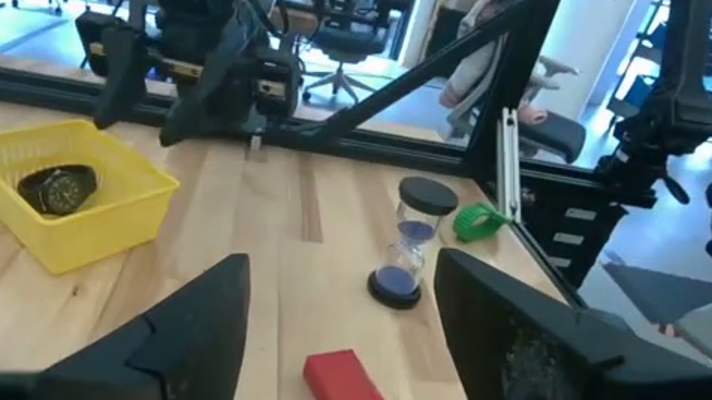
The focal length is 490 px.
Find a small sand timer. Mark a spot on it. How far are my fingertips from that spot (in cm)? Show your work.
Where the fingertips would meet: pixel (348, 270), depth ≈ 11.0 cm
Small sand timer: pixel (428, 201), depth ≈ 35.9 cm
Ahead = object depth − fingertip depth = 35.9 − 11.0 = 24.9 cm
Right of the fingertips ≈ 8.2 cm
Down from the fingertips ≈ -0.7 cm
Total distance = √(ahead² + right² + down²) = √(24.9² + 8.2² + (-0.7)²) = 26.2 cm
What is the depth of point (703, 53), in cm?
61.6
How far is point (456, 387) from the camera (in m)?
0.334
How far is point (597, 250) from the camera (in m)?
0.736
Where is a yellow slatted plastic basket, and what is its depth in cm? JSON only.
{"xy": [118, 217], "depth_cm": 36.1}
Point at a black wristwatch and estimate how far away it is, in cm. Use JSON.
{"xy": [56, 189], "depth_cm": 40.5}
